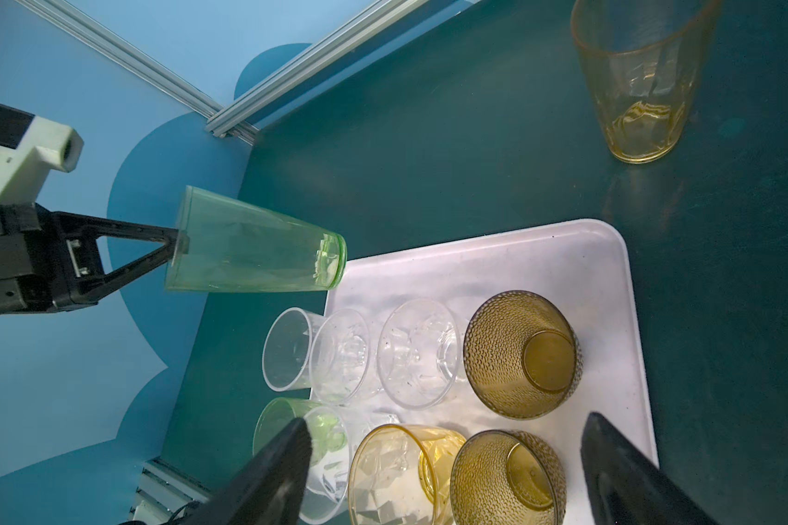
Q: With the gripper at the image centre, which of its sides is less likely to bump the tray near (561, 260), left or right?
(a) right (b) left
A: (b)
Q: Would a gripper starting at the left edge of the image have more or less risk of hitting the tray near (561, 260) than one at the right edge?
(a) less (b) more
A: (a)
